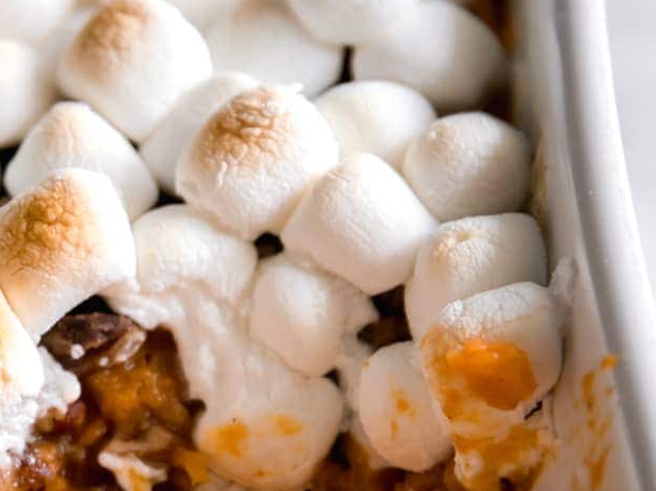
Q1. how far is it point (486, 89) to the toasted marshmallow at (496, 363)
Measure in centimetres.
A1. Around 3.9 cm

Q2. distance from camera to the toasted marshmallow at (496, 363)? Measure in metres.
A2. Around 0.332 m

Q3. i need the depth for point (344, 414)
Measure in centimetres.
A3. Around 34.9 cm

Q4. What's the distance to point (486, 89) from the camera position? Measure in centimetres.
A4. Around 36.2 cm

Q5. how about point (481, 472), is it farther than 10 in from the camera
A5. Yes

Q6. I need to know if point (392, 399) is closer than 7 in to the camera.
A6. No

